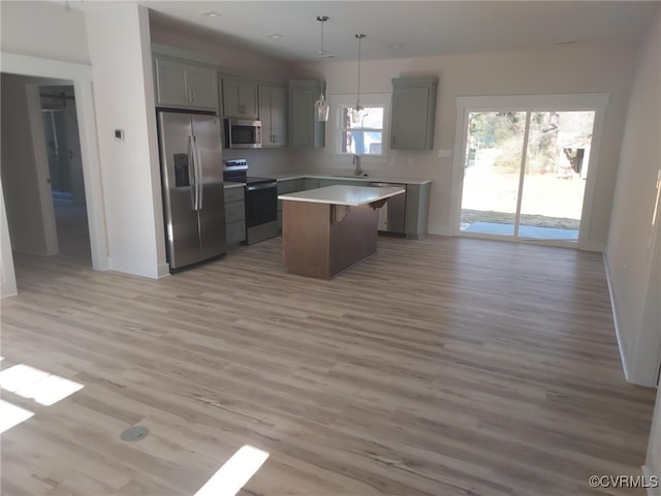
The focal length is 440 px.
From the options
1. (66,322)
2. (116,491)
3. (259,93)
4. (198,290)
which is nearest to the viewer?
(116,491)

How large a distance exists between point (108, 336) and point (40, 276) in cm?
207

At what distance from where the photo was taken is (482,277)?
506 centimetres

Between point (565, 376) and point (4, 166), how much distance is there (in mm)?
6668

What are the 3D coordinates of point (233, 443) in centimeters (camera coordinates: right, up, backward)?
(-50, -100, -224)

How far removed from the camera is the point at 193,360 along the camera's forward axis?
309cm

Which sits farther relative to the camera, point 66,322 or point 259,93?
point 259,93

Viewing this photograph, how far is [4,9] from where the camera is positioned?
12.7 ft

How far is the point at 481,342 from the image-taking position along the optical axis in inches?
135

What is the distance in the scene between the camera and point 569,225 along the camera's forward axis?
21.7ft

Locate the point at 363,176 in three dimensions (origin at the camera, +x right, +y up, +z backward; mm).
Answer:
(558, 1231, -7504)

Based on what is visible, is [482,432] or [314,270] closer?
[482,432]

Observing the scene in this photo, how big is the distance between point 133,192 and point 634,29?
5.91 m

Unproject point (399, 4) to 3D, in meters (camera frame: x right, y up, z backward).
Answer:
(0.65, 2.30, -4.14)

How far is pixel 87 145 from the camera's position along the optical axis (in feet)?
15.7

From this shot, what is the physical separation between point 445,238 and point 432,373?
4.44 meters

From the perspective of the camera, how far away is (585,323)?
380 centimetres

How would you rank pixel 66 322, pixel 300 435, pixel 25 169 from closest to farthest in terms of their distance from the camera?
pixel 300 435 < pixel 66 322 < pixel 25 169

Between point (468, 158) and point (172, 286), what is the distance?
193 inches

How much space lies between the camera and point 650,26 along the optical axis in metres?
4.61

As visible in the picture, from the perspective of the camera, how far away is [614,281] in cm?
451

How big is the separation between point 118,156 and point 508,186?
5.49m

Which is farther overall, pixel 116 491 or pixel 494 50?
pixel 494 50
